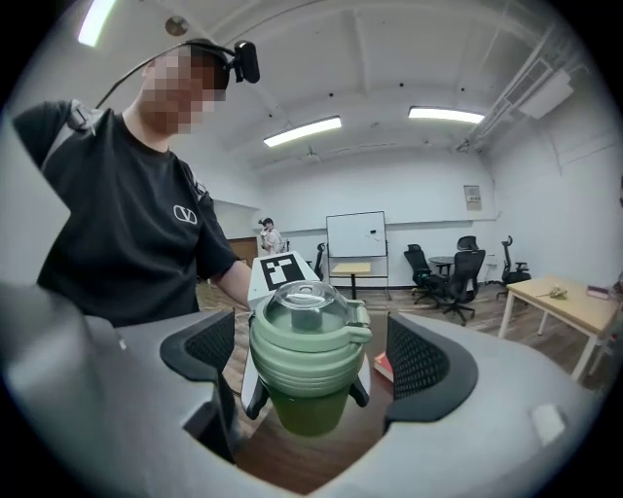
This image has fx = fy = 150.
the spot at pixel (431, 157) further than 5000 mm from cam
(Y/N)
N.
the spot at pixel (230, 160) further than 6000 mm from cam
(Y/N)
N.
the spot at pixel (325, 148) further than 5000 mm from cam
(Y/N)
N.
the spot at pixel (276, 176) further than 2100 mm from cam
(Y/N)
Y.
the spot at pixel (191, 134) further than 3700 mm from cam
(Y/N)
N.
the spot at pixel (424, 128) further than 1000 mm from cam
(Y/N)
Y.
